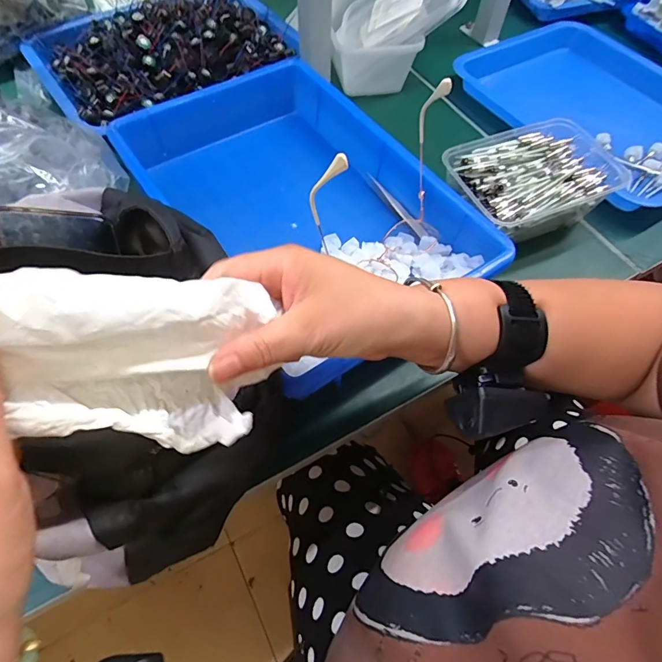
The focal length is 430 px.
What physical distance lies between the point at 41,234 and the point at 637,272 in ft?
1.76

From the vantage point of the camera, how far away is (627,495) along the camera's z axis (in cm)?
22.9

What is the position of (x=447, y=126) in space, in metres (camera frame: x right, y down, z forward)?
(0.156, -0.274, 0.569)

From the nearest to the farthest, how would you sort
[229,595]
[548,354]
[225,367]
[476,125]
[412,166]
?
1. [225,367]
2. [548,354]
3. [412,166]
4. [476,125]
5. [229,595]

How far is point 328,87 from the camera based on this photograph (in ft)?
1.61

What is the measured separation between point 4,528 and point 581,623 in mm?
235

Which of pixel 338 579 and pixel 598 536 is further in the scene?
pixel 338 579

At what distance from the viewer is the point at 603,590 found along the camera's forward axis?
0.659ft

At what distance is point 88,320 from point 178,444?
8.9 centimetres

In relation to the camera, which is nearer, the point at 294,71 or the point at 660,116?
the point at 294,71

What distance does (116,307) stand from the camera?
18.3 centimetres

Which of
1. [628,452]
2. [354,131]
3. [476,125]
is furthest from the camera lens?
[476,125]

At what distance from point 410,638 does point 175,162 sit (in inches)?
20.21

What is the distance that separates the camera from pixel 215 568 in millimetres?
931

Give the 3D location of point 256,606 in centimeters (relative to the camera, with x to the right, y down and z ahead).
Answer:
(-15.7, 58.2, 89.8)

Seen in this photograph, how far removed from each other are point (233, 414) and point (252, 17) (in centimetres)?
60.5

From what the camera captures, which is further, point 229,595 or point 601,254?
point 229,595

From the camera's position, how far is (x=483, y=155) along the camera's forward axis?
1.463ft

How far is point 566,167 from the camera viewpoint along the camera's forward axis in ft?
1.47

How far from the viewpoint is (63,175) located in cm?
43.0

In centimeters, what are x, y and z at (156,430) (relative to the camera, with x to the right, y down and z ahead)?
(-8.8, 5.0, 21.6)

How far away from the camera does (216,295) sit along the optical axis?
0.711ft

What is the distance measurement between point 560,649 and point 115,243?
341 millimetres
